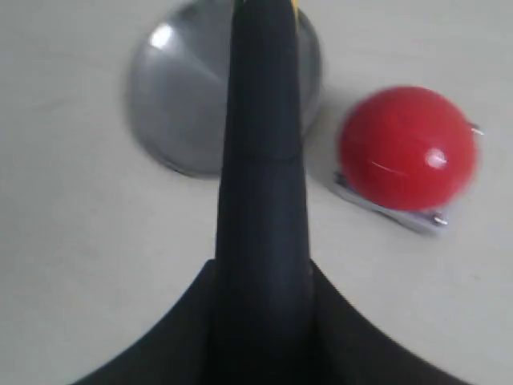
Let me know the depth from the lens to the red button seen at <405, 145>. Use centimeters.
25.3
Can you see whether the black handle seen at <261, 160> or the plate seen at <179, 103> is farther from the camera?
plate
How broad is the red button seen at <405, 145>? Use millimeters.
91
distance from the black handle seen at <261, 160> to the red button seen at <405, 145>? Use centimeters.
18.9
